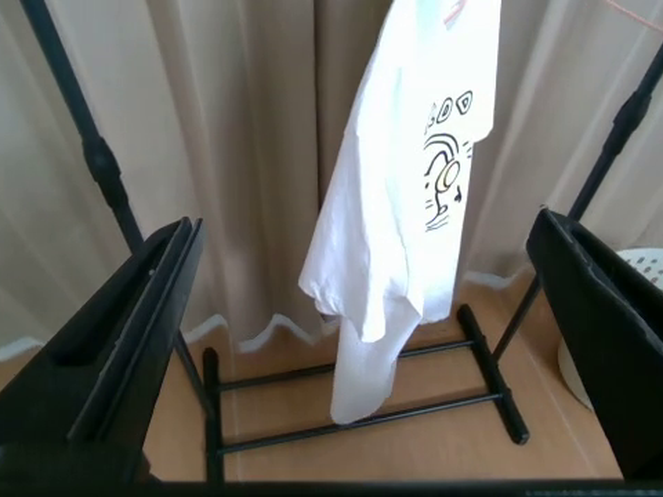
Which of these two is further from the camera: the point at <420, 472>, the point at <604, 217>?

the point at <604, 217>

Which of these two is further from the camera: the point at <321, 164>, the point at <232, 296>?

the point at <232, 296>

Which of these two is further from the camera: the point at <381, 464>, the point at <105, 49>?

the point at <381, 464>

